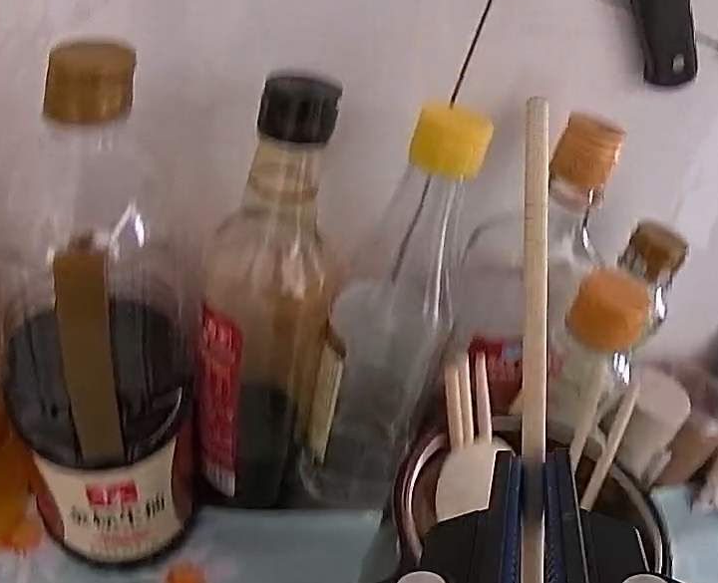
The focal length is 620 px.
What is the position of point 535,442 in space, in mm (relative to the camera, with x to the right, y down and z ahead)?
(35, 31, 119)

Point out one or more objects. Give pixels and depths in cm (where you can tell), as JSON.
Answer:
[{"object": "holder", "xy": [639, 507]}, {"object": "wooden chopstick", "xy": [535, 288], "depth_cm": 12.2}]

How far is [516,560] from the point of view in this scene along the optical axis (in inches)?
3.33

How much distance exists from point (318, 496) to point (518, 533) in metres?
0.292

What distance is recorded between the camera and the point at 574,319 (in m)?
0.262

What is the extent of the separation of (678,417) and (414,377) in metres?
0.191

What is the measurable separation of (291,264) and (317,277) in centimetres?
1.5

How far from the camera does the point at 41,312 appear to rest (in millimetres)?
236

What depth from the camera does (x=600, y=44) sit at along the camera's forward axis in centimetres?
27.5

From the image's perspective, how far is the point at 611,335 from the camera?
0.253m

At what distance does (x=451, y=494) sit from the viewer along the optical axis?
0.214 metres

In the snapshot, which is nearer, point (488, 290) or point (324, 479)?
point (488, 290)

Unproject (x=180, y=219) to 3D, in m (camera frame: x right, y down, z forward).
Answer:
(-0.093, -0.036, 0.308)

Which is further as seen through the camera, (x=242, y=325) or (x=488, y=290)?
(x=488, y=290)

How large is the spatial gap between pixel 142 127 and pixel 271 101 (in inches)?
3.39

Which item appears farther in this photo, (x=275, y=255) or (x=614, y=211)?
(x=614, y=211)

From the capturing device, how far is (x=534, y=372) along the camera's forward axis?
0.397ft

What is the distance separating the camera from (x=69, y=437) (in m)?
0.246
